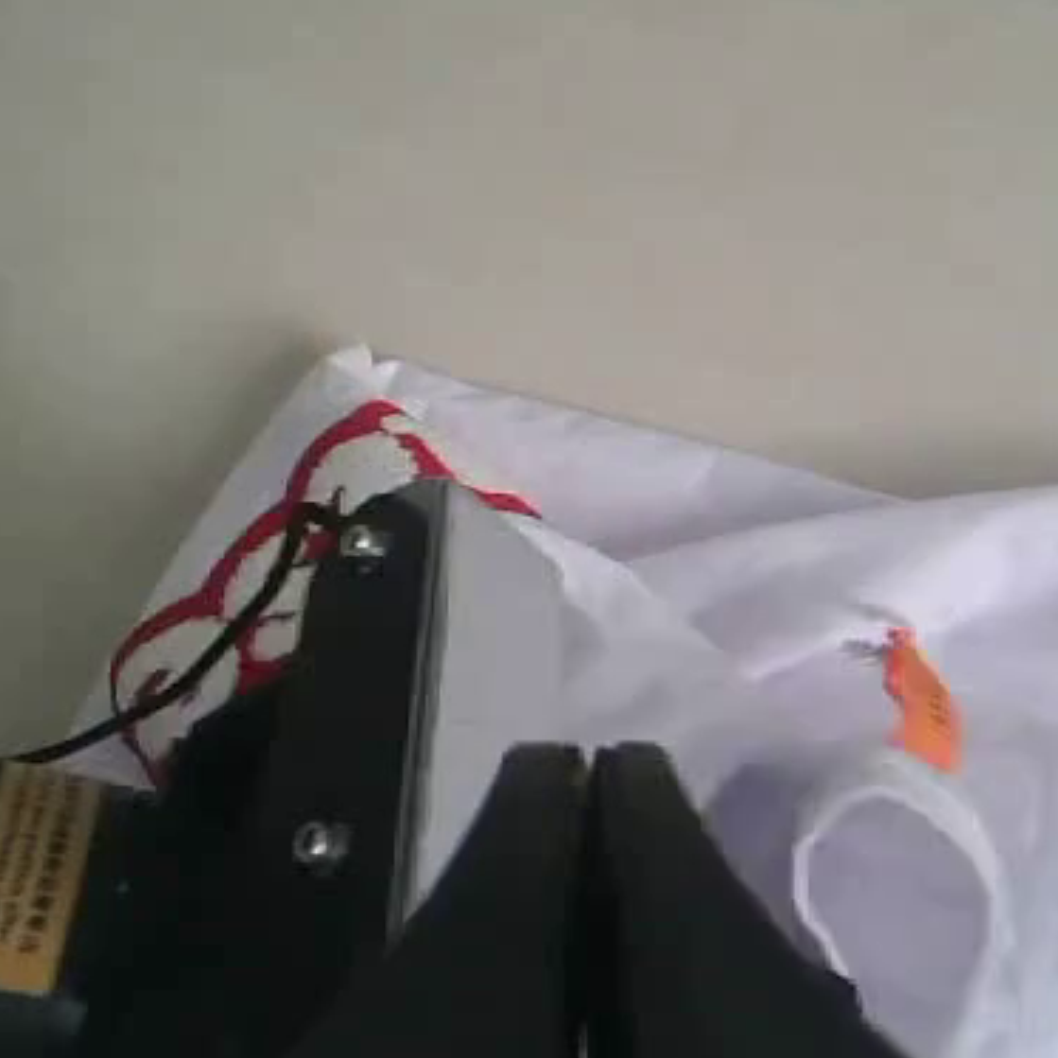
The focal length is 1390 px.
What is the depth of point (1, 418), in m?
0.521
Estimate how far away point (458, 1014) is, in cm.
7.6
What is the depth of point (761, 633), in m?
0.390
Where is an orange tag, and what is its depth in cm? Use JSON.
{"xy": [931, 719], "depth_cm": 37.5}
